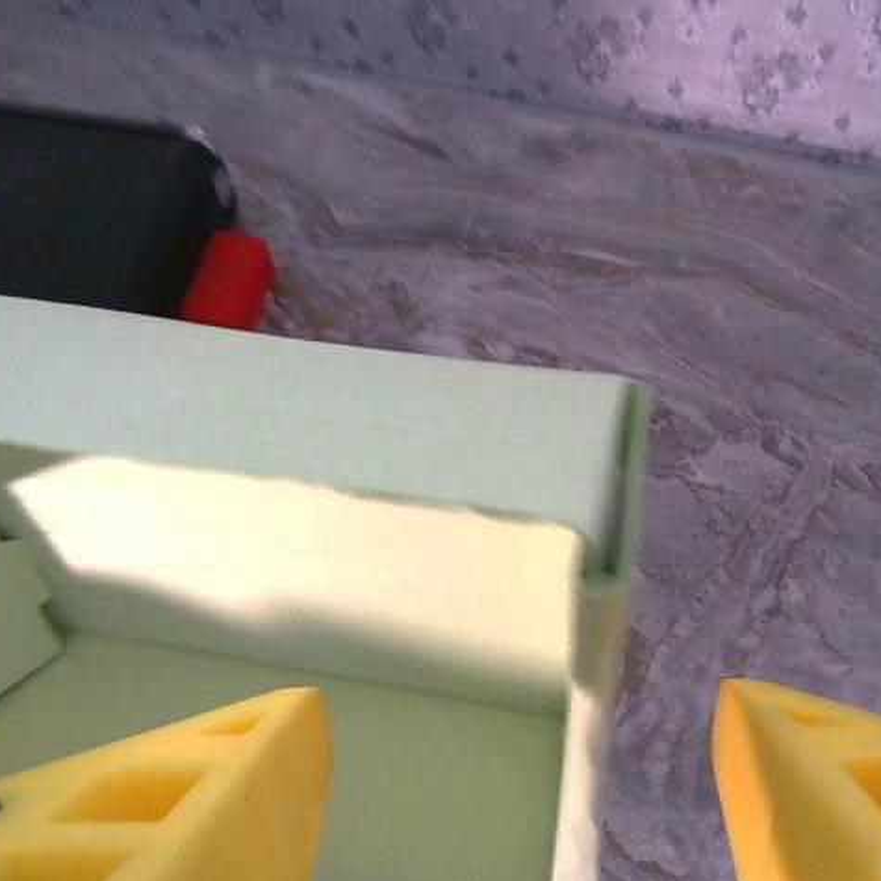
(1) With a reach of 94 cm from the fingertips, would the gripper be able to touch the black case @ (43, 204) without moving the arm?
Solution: yes
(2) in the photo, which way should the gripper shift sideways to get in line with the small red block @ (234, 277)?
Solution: left
